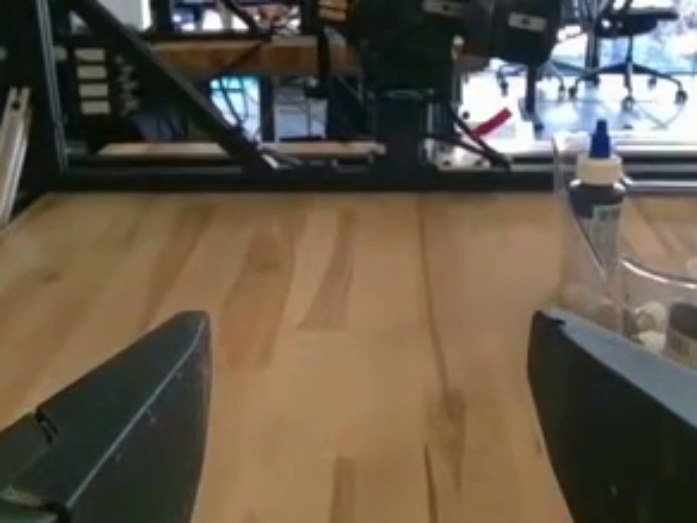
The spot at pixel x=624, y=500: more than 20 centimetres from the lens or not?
no
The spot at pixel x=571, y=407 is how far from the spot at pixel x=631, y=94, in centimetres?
466.4 centimetres
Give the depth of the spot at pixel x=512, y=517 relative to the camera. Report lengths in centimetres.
34.7 centimetres
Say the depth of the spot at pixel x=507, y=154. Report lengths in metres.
0.802 metres
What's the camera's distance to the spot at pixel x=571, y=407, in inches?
3.8 inches
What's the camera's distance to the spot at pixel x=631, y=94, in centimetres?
438.7 centimetres
